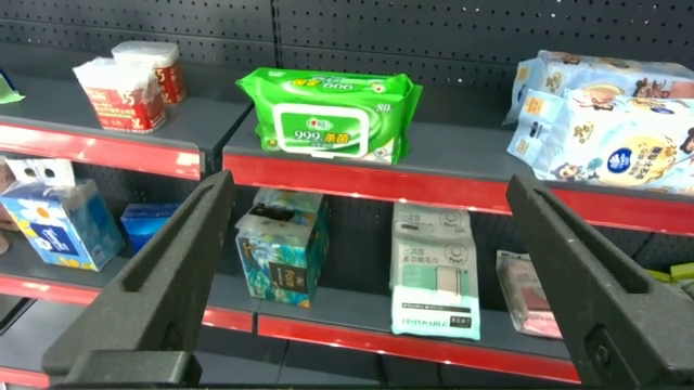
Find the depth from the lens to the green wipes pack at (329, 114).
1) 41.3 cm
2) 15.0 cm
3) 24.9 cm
1
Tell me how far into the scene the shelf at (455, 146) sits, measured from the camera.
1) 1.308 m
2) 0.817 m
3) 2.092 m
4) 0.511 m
4
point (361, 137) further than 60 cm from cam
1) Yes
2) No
2
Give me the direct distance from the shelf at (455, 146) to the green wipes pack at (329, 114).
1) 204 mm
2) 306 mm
1
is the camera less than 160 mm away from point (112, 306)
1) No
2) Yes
2
